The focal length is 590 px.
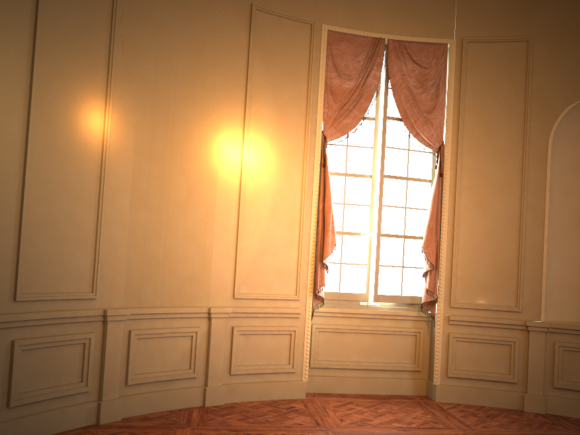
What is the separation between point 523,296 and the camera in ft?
19.0

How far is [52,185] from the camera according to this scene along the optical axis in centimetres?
427

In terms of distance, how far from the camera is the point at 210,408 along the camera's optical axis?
16.9 ft

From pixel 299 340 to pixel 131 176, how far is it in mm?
2271

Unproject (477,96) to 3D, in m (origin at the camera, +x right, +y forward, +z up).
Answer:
(1.95, 6.09, 1.26)

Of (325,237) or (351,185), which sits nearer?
(325,237)

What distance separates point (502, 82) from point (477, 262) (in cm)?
188

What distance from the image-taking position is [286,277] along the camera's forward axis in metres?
5.75

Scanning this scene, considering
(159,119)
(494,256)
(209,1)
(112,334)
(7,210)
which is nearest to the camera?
(7,210)

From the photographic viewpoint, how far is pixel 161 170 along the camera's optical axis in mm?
5078

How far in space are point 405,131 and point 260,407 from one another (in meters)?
3.20

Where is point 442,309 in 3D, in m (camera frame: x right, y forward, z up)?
(1.57, 5.95, -0.95)

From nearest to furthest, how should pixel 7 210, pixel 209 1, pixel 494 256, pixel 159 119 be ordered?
pixel 7 210 < pixel 159 119 < pixel 209 1 < pixel 494 256

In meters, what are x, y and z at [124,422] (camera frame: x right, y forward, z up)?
(-1.30, 4.61, -1.62)

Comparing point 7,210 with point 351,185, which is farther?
point 351,185

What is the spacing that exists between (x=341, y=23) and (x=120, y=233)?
313 cm

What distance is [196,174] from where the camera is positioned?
5.32m

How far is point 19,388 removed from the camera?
13.2 feet

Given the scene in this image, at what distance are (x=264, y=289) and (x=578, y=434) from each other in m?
3.07

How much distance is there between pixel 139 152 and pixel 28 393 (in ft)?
6.65

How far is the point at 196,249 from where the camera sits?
5294 millimetres

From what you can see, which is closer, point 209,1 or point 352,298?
point 209,1

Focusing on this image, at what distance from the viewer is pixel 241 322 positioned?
5522 millimetres
